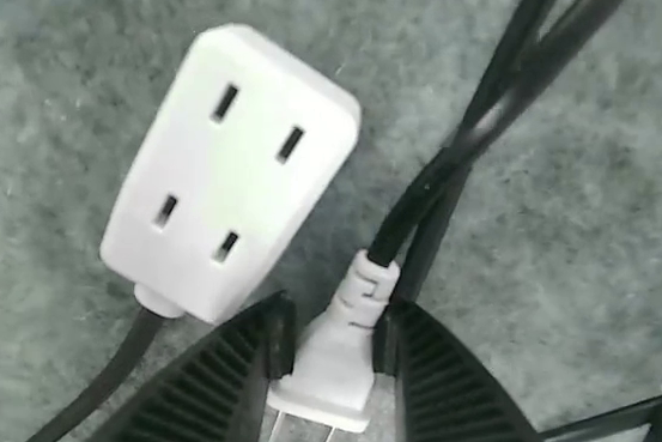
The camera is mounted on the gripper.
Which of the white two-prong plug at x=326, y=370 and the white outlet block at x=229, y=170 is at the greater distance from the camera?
The white two-prong plug is the more distant one.

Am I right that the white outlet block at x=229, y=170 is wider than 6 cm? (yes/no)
no

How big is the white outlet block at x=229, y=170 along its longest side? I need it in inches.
Estimated 1.9 in.

